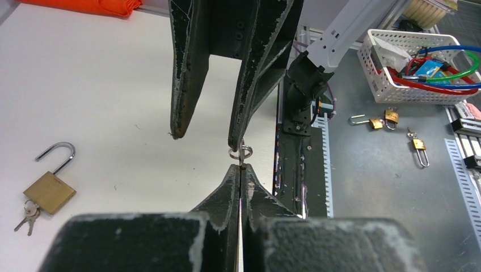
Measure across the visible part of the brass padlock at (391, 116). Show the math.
True span ≈ 6.3 cm
Edges: (391, 107), (391, 130)
Apparent span = 130 - 107 = 23 px
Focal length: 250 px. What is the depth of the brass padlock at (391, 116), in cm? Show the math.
Depth = focal length * true span / apparent span = 250 * 6.3 / 23 = 68.5 cm
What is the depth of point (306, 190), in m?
0.524
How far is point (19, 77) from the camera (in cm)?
53.8
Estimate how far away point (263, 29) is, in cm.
11.8
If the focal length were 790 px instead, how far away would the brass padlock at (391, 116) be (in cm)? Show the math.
Depth = focal length * true span / apparent span = 790 * 6.3 / 23 = 216.4 cm
